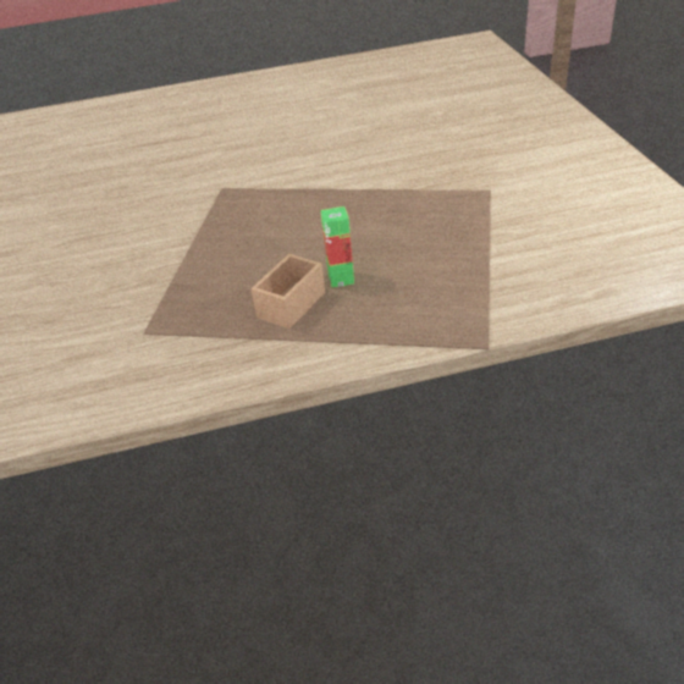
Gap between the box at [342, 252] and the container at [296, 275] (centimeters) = 1.1
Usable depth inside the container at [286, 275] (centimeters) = 4.0
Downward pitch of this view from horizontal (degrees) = 41
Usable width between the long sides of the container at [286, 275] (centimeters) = 4.0
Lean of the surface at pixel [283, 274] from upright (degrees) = 0
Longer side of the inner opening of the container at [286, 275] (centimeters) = 7.0
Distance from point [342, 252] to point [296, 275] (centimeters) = 7.0
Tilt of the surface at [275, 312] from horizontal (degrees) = 90
